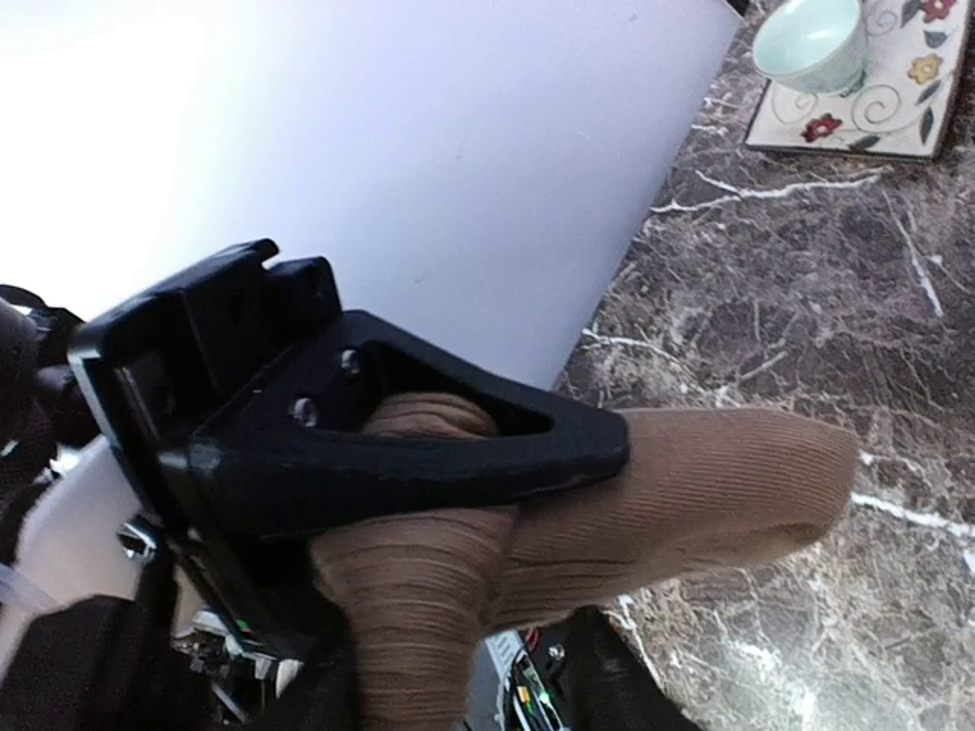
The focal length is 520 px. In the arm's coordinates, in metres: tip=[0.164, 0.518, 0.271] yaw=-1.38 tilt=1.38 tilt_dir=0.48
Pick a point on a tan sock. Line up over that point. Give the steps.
Tan sock: at (709, 495)
Where the gripper would land: (875, 650)
Offset right in the picture: about 0.038 m (measured in the arm's xy plane; from this camera angle, the point appears left of the landing spot)
Offset up in the picture: about 0.021 m
Picture right, in the arm's axes = (cos(yaw), sin(yaw)) = (cos(-1.38), sin(-1.38)) = (0.190, -0.982)
Picture up, in the arm's axes = (-sin(yaw), cos(yaw)) = (0.982, 0.190)
Move = offset right * picture right + offset up * picture up = 0.038 * (0.190, -0.982) + 0.021 * (0.982, 0.190) = (0.028, -0.033) m
Target = tip + move = (0.164, 0.518) + (0.028, -0.033) = (0.192, 0.485) m
Distance to move = sqrt(0.028^2 + (-0.033)^2) = 0.043 m
Lined up before moving (within 0.02 m)? 0.043 >= 0.02, so no
